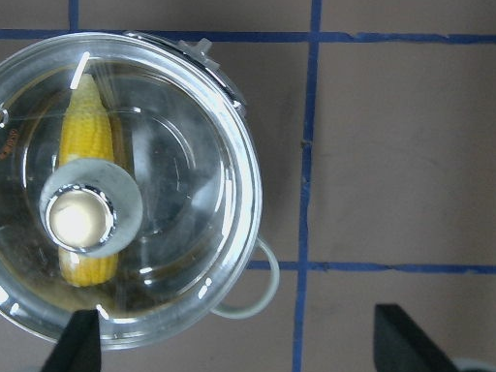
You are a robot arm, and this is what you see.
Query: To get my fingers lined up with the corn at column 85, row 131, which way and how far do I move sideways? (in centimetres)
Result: About 10.8 centimetres to the left, I think.
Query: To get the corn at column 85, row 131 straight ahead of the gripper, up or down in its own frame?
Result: The gripper should go up.
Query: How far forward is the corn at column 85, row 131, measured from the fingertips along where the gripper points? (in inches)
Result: Roughly 8.8 inches.
